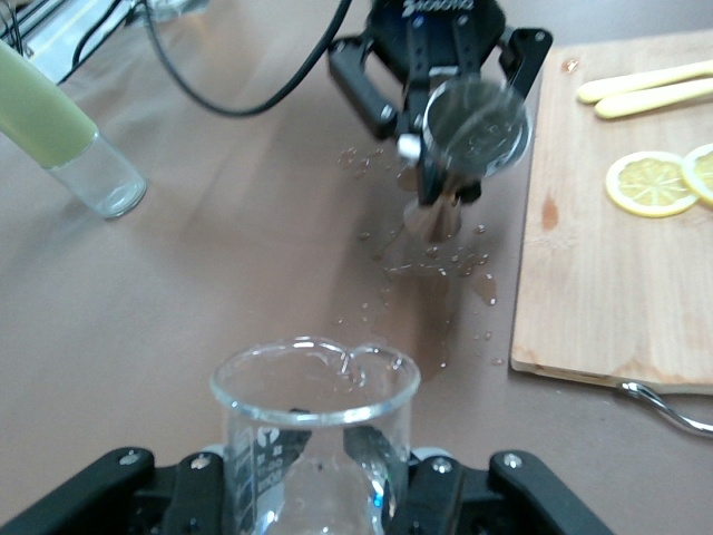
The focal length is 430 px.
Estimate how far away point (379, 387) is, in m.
0.240
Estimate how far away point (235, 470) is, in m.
0.104
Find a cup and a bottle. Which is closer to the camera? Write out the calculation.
Cup: pixel (348, 484), depth ≈ 10.1 cm
Bottle: pixel (40, 117), depth ≈ 42.1 cm
Depths: 10.1 < 42.1
Closer to the camera: cup
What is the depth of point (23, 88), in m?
0.403
